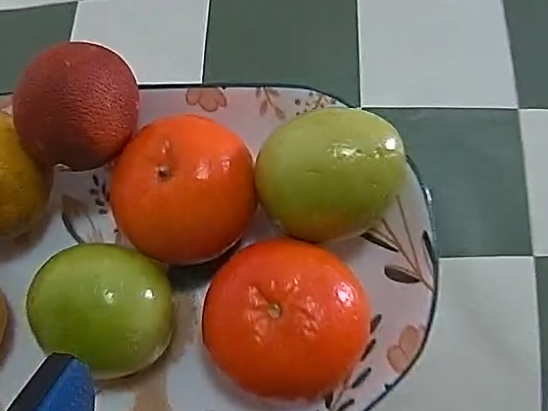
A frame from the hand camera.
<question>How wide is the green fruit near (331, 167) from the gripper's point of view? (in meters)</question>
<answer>~0.058 meters.</answer>
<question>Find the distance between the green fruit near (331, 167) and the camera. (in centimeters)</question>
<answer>~22.1 centimeters.</answer>
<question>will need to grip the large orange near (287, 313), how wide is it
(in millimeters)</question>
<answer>~61 millimeters.</answer>
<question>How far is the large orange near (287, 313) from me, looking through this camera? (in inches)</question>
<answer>~8.2 inches.</answer>
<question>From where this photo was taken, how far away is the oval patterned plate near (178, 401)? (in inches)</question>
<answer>~9.5 inches.</answer>
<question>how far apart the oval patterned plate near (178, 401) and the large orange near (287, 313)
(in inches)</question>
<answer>~2.9 inches.</answer>
